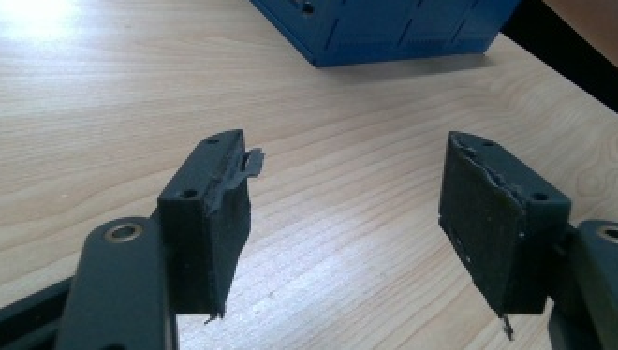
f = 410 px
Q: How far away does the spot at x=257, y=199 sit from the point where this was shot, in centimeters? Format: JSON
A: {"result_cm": 19.7}
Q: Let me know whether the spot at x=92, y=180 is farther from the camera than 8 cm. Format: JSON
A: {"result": true}
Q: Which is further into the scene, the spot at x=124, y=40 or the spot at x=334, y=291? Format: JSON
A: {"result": "spot at x=124, y=40"}
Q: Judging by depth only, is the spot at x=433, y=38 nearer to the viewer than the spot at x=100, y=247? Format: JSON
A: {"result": false}
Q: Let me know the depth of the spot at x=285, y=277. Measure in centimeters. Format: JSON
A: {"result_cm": 17.3}
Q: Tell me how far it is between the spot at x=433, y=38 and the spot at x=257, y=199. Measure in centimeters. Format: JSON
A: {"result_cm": 25.6}
